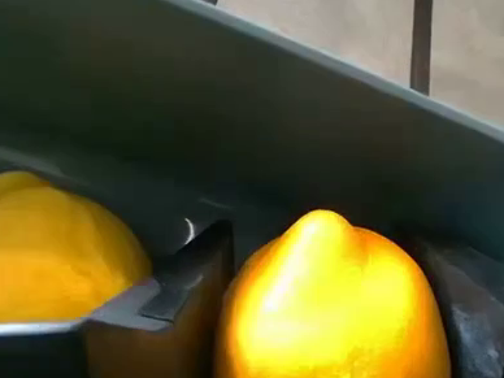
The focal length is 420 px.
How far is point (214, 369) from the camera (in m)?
0.078
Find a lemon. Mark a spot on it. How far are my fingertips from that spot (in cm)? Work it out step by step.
Where the fingertips would meet: pixel (327, 238), depth ~ 10.9 cm
Lemon: pixel (329, 311), depth ~ 7.4 cm
Forward = object depth - fingertip depth = 7.4 - 10.9 = -3.5 cm
Right of the fingertips ~ -0.3 cm
Down from the fingertips ~ 0.7 cm
Distance = sqrt(forward**2 + right**2 + down**2) = sqrt((-3.5)**2 + (-0.3)**2 + 0.7**2) = 3.6 cm
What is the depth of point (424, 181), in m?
0.114
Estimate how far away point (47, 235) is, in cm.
8.8
